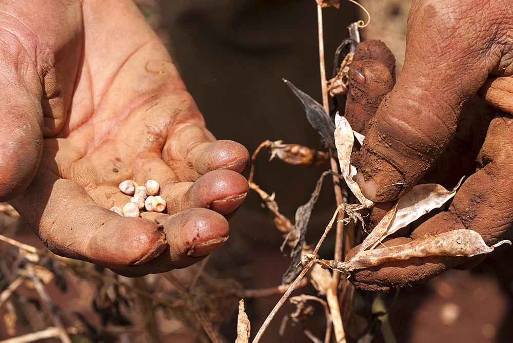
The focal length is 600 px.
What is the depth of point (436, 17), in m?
0.21
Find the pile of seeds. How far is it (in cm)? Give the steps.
Pixel: (140, 198)
Edges: (111, 207), (161, 196)
Span in the image = √((161 - 111)² + (207 - 196)²) = 51 px
Physical span ≈ 2.2 cm
Distance = focal length · physical span / span in the image = 600 · 2.2 / 51 = 25.9 cm
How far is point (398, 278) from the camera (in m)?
0.23
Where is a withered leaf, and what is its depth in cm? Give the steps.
Pixel: (301, 232)
Edges: (287, 283), (324, 171)
Span in the image = √((324 - 287)² + (283 - 171)²) = 118 px
Physical span ≈ 5.5 cm
Distance = focal length · physical span / span in the image = 600 · 5.5 / 118 = 28.0 cm
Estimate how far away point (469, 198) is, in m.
0.23
